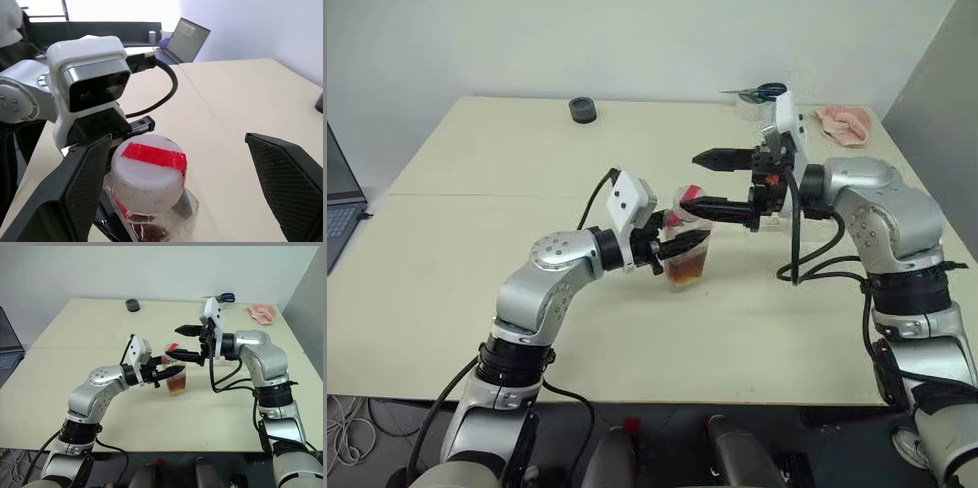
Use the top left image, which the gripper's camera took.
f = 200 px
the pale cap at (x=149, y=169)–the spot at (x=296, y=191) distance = 0.06 m.
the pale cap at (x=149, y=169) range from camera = 0.10 m.
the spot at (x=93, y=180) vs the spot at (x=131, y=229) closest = The spot at (x=93, y=180).
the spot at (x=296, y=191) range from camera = 0.07 m.
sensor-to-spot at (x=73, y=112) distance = 0.14 m.
